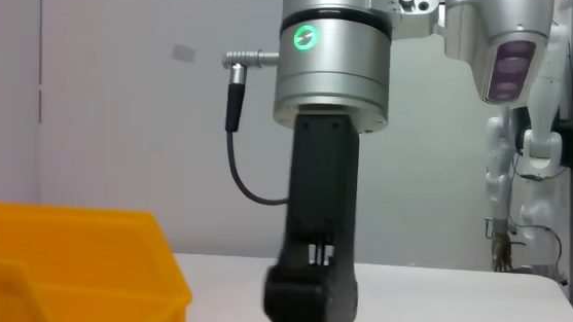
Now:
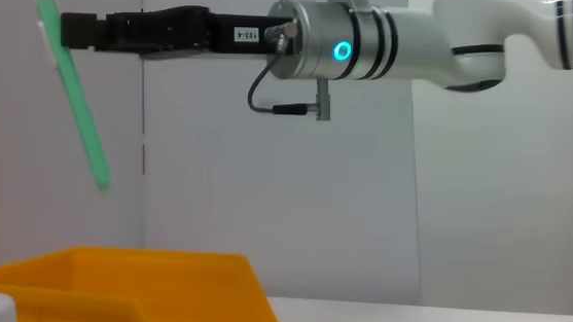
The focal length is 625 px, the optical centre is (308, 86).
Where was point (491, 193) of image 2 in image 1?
[399, 151]
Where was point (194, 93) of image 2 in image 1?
[100, 37]
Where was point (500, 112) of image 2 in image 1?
[412, 72]
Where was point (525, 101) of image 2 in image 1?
[436, 62]
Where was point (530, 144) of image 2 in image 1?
[438, 104]
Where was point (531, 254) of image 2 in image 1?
[433, 209]
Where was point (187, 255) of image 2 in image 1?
[87, 212]
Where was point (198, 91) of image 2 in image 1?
[103, 35]
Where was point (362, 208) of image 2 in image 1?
[278, 163]
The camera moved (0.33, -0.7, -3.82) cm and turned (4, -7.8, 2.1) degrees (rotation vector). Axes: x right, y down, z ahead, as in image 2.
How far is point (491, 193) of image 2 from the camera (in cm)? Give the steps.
Match in image 1: (399, 151)
Lens distortion: small
With the camera's turn undone = (399, 151) rotated by (-4, 7.8, -2.1) degrees = (493, 193)
Parallax in x = 493 - 491 = 2 px, too small to triangulate
Depth: about 262.1 cm
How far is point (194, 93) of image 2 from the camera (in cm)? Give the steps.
Match in image 1: (100, 37)
Lens distortion: small
With the camera's turn undone = (100, 37) rotated by (-4, 7.8, -2.1) degrees = (191, 88)
Parallax in y = 88 - 93 = -5 px, too small to triangulate
Depth: about 92.6 cm
